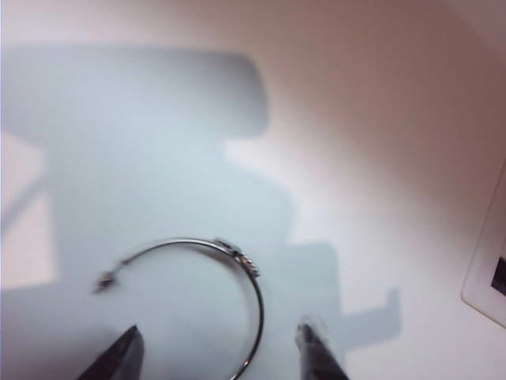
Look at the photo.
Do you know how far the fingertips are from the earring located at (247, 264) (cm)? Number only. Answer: 3.5
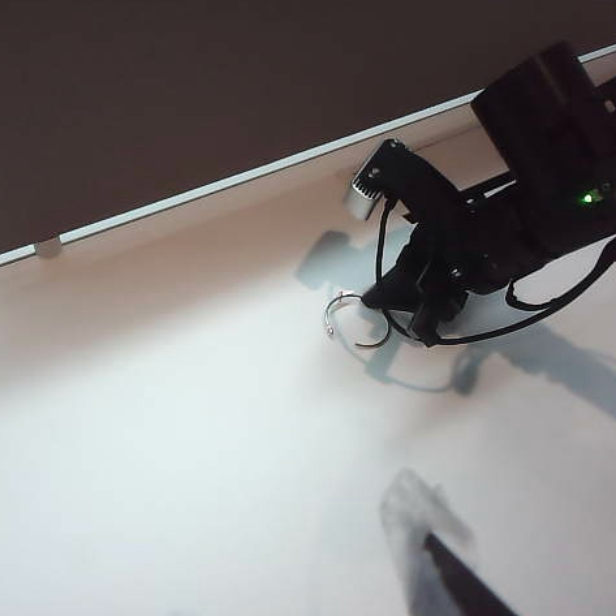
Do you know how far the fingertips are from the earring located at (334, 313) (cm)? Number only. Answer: 41.6
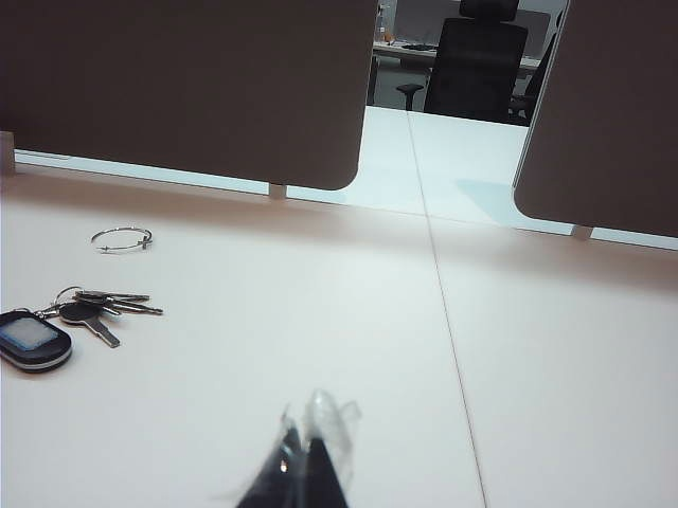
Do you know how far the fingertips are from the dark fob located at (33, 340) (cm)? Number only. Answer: 31.6
